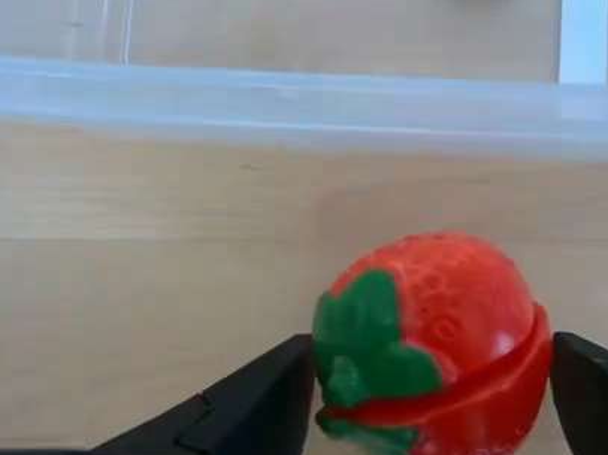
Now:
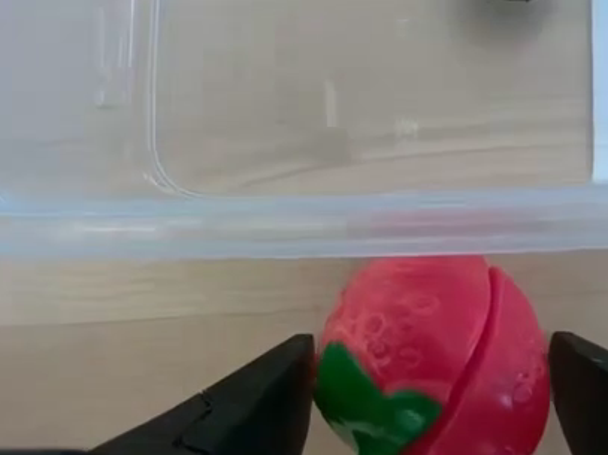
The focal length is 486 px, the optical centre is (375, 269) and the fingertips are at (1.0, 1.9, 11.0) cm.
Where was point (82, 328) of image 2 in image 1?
[35, 242]
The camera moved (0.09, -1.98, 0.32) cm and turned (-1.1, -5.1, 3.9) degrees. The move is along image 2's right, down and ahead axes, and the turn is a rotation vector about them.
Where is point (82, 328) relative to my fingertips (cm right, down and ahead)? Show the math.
Same point in image 1: (35, 242)
Lens distortion: small
Corrected for the turn = (35, 242) rotated by (1.1, 5.1, -3.9) degrees = (94, 255)
Parallax in y = 255 - 328 = -73 px
Pixels from centre = 255 - 269 = -14 px
Depth = (focal length · move down - pixels from centre · move ahead) / parallax = (486 · (-1.98) - (-14) · 0.32) / (-73) = (-962.28 - (-4.48)) / (-73) = -957.8 / (-73) = 13.1 cm
Right of the camera = (x - centre x) · depth / focal length = (82 - 375) · 13.1 / 486 = -7.9 cm
Down from the camera = (y - centre y) · depth / focal length = (328 - 269) · 13.1 / 486 = 1.6 cm
From the fingertips = (right, down, depth) - fingertips = (-7.9, 1.6, 13.1) - (1.0, 1.9, 11.0) = (-8.9, -0.3, 2.1) cm
Would the fingertips close on that exact spot? no
